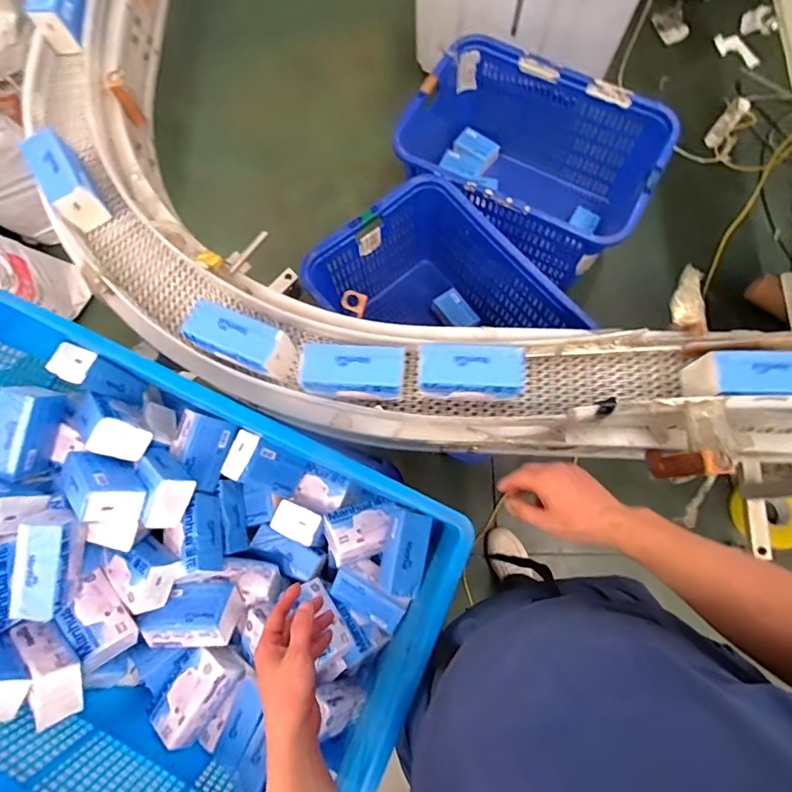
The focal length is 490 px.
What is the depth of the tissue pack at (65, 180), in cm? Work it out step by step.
Edges: (36, 131), (92, 231)
Physical size ≈ 19.1 cm
Size in pixels = √((92 − 36)² + (231 − 131)²) = 115 px
Distance = focal length × physical size / size in pixels = 490 × 19.1 / 115 = 81.4 cm
